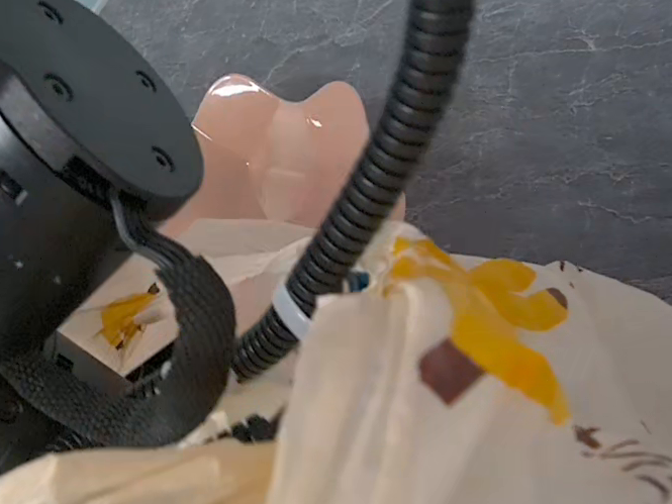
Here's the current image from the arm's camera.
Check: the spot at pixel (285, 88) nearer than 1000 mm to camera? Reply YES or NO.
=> YES
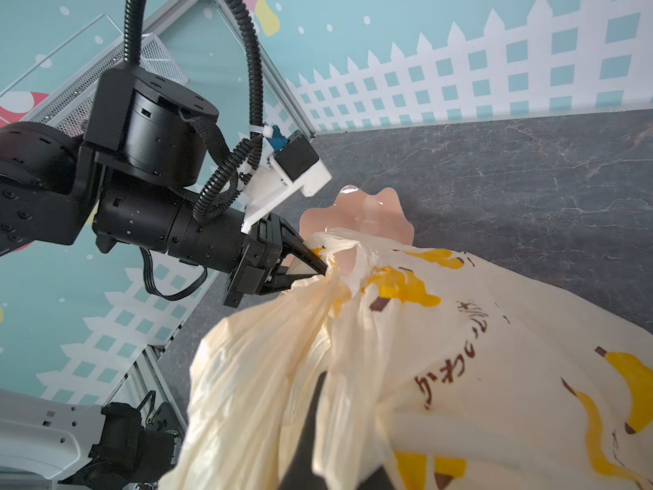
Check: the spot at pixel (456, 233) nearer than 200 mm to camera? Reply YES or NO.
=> NO
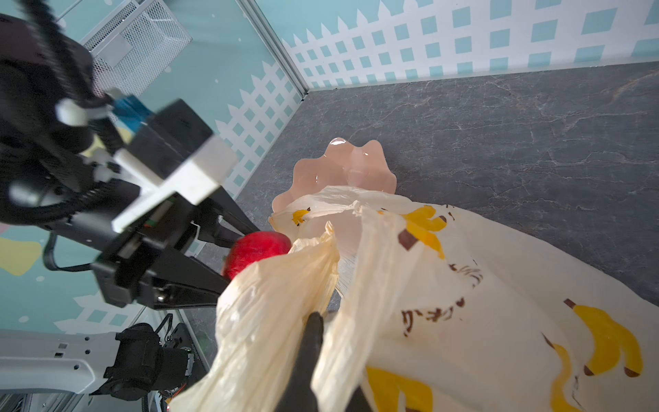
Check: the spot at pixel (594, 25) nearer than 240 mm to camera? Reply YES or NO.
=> NO
